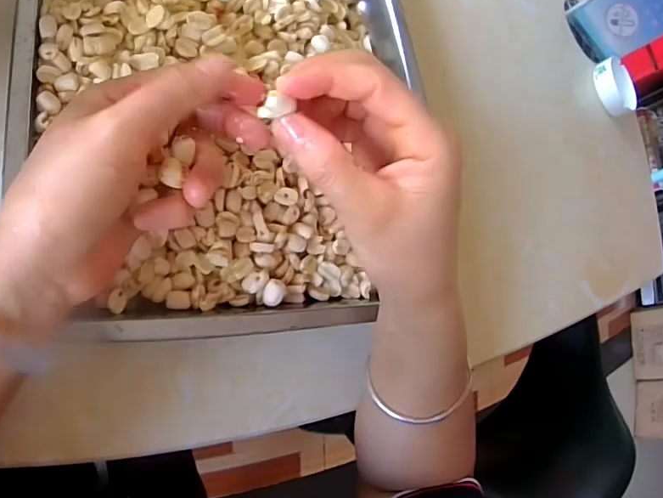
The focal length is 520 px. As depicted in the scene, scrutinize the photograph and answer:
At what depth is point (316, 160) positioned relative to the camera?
0.702ft

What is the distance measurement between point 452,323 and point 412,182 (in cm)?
9.2

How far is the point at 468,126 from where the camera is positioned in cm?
45.8

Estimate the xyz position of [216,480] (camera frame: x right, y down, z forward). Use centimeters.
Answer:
(-20.4, 49.2, 101.0)

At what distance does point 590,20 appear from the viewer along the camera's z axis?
609 mm

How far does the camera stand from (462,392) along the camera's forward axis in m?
0.32

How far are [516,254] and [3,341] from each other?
16.65 inches

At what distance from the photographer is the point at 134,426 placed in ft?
0.92

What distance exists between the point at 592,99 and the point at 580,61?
0.05 metres

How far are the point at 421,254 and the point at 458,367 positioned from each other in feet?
0.33

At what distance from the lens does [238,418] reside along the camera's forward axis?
31.4cm

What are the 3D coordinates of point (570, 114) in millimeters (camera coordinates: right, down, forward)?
(304, -143, 577)

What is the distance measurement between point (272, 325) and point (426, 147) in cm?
14.0

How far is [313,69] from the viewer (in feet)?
0.68

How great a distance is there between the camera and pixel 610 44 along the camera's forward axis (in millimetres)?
630

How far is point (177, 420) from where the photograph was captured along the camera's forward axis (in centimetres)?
29.4

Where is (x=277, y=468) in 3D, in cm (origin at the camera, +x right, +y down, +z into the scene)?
(-8.8, 48.4, 109.0)
